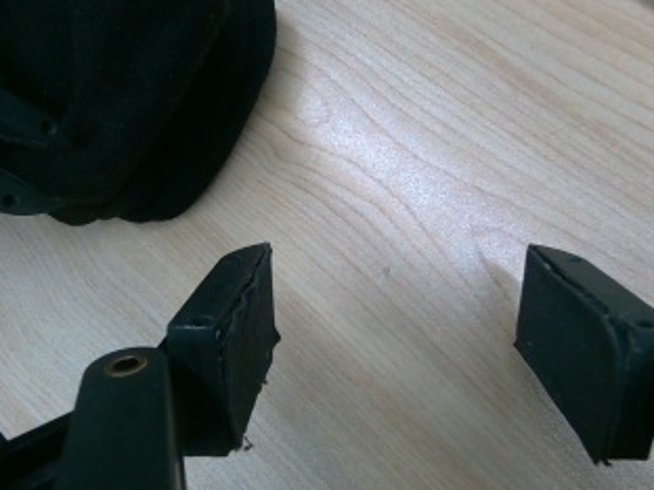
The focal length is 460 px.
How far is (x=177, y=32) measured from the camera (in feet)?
0.351

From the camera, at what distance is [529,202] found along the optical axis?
0.120m

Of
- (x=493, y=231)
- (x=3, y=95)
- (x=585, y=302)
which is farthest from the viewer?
(x=493, y=231)

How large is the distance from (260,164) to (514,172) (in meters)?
0.072

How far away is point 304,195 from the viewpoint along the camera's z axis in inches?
5.21

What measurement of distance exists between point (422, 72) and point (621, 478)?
0.391ft

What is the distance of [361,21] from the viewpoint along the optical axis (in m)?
0.138

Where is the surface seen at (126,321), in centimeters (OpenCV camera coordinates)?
(-5.8, 2.2, 13.7)

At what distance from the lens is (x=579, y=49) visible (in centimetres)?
12.3

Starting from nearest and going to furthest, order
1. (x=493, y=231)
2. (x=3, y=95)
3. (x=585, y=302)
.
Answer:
(x=585, y=302), (x=3, y=95), (x=493, y=231)

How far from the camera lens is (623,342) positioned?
64 mm

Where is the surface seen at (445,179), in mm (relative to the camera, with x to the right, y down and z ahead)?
(33, -18, 126)

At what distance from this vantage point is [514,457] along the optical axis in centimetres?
11.1

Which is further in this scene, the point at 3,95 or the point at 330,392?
the point at 330,392

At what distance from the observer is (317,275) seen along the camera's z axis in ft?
0.420

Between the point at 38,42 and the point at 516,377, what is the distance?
0.137 metres

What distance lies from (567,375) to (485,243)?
0.049 metres

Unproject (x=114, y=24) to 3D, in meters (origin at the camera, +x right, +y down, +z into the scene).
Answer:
(-0.046, -0.048, 0.101)

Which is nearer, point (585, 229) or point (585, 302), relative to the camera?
point (585, 302)

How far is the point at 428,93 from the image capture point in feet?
0.427

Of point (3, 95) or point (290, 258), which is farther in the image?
point (290, 258)
